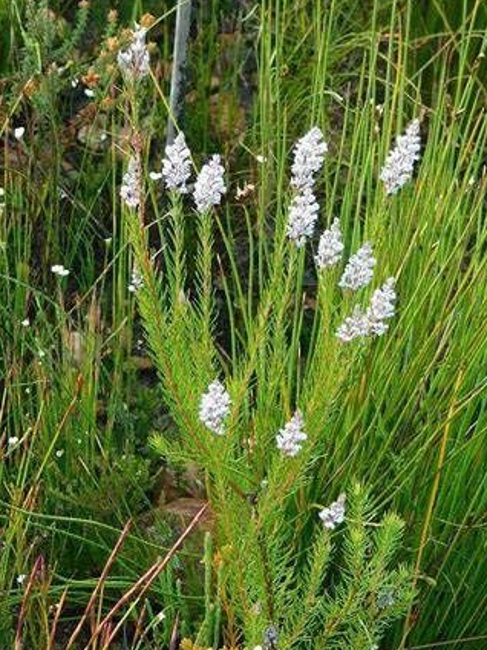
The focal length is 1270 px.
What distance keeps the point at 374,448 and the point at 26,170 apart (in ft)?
3.82

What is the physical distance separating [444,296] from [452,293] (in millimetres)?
304

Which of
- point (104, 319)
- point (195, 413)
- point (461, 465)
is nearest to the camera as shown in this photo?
point (195, 413)

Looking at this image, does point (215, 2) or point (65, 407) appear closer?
point (65, 407)

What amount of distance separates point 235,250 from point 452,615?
1.23m

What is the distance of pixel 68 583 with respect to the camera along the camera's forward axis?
207cm

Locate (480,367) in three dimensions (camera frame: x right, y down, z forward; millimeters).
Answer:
(409, 73, 2197)

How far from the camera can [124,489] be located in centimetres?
241

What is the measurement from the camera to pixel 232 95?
3.23 meters

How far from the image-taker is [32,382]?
2300 millimetres

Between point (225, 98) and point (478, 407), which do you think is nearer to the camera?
point (478, 407)

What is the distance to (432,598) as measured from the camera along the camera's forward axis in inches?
86.1

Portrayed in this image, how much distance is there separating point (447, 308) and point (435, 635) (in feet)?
1.87

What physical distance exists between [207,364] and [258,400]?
0.65 feet

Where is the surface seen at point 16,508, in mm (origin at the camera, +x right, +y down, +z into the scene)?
(-354, 285, 1978)

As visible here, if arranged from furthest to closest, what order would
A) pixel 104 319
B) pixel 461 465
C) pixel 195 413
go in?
pixel 104 319, pixel 461 465, pixel 195 413

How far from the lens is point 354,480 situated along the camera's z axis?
5.89 ft

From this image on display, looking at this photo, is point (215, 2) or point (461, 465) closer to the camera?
point (461, 465)

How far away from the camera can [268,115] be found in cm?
248

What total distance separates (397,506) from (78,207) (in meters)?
1.23

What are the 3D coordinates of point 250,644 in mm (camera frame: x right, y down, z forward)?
(10, 465, 1842)

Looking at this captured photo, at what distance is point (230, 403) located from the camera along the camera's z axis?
170 centimetres

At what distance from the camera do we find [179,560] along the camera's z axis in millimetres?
2259
